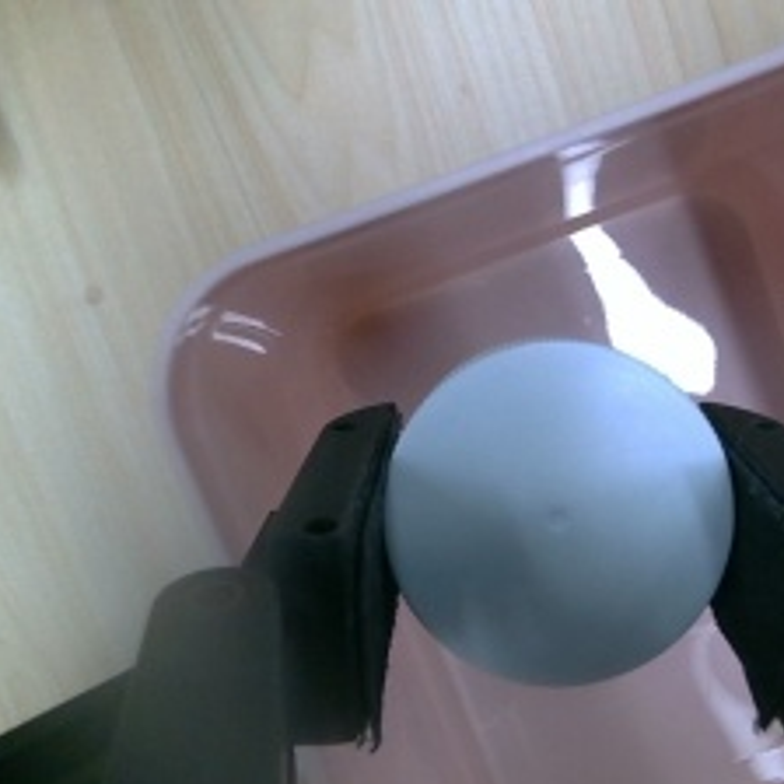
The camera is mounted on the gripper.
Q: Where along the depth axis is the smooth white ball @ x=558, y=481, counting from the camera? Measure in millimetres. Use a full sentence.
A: The z-distance from the camera to the smooth white ball @ x=558, y=481 is 85 millimetres.
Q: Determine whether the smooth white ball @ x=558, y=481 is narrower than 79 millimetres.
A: yes
